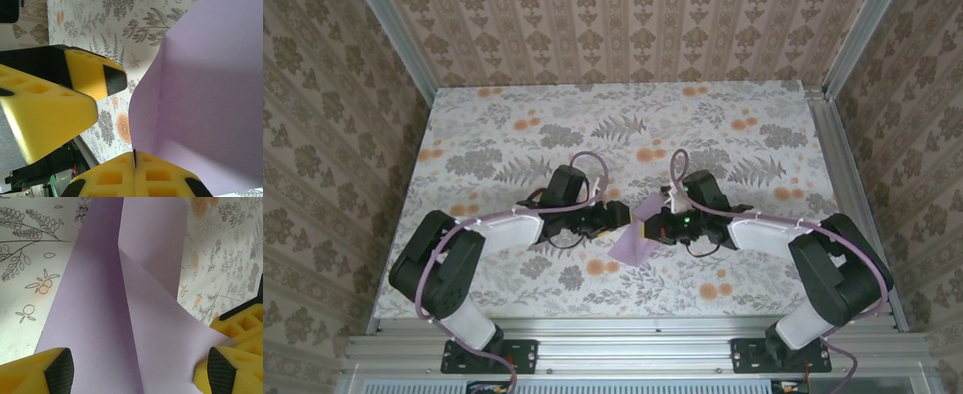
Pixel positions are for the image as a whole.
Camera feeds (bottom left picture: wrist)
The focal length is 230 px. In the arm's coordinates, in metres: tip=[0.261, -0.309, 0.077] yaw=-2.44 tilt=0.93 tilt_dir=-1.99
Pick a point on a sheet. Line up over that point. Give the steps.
Sheet: at (121, 308)
Going straight down, the gripper lands at: (56, 327)
Error right in the picture ≈ 0.053 m
Error up in the picture ≈ 0.001 m
Picture right, in the arm's axes = (cos(yaw), sin(yaw)) = (cos(-2.44), sin(-2.44)) = (-0.764, -0.645)
Picture up, in the arm's axes = (-sin(yaw), cos(yaw)) = (0.645, -0.764)
Move = error right × picture right + error up × picture up = 0.053 × (-0.764, -0.645) + 0.001 × (0.645, -0.764) = (-0.040, -0.035) m
Goal = tip + move = (0.261, -0.309) + (-0.040, -0.035) = (0.221, -0.344) m
Distance to move = √((-0.040)² + (-0.035)²) = 0.053 m
Lined up before moving (within 0.02 m)? 0.053 ≥ 0.02, so no
